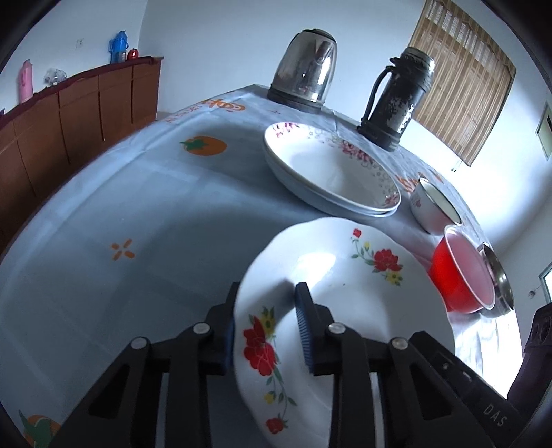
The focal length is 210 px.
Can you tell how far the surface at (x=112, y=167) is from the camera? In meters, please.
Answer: The surface at (x=112, y=167) sits 0.167 meters from the camera.
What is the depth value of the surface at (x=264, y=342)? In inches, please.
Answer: The distance between the lens and the surface at (x=264, y=342) is 3.6 inches.
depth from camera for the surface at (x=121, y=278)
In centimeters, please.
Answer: The estimated depth of the surface at (x=121, y=278) from the camera is 10.9 centimeters.
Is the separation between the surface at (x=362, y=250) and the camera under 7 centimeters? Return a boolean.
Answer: False
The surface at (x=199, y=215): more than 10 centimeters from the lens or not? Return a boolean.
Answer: True
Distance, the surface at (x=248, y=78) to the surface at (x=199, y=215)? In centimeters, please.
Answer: The segment joining the surface at (x=248, y=78) and the surface at (x=199, y=215) has a length of 190.9 centimeters.
